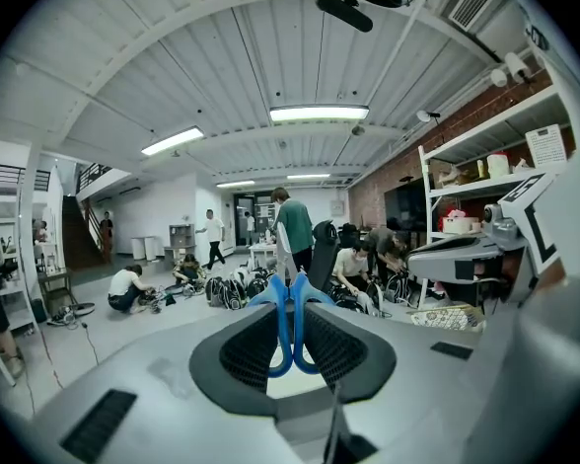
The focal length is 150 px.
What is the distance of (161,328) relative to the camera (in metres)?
1.184

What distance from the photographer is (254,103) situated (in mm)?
1604

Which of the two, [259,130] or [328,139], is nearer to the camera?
[259,130]

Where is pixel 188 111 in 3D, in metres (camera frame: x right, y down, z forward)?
(-1.350, -1.636, 1.430)

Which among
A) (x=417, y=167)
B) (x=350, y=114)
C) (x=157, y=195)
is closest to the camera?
(x=350, y=114)

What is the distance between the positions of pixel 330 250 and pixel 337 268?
45.12 inches

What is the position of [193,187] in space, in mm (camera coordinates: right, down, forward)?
(-2415, -1136, 3265)

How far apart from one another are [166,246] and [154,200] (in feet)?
4.235

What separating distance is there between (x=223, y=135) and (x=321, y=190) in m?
3.423

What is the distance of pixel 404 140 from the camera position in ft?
6.978

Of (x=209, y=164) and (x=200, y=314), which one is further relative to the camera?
(x=209, y=164)

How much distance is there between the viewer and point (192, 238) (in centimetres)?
336.1

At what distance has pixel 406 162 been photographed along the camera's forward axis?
221.2 centimetres

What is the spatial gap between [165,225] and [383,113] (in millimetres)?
5291

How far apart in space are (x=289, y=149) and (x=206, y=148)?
67.43 inches

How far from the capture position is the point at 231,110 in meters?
1.651

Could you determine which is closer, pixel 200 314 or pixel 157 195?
pixel 200 314

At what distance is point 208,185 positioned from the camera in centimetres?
374.2

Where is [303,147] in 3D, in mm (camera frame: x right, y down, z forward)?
(298, -1853, 3006)

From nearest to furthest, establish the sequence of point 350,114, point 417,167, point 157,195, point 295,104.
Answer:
1. point 350,114
2. point 295,104
3. point 417,167
4. point 157,195

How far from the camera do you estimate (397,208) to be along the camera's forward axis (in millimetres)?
2199

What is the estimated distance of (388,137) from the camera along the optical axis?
7.453 ft

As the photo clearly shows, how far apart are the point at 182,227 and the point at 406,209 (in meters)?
4.738
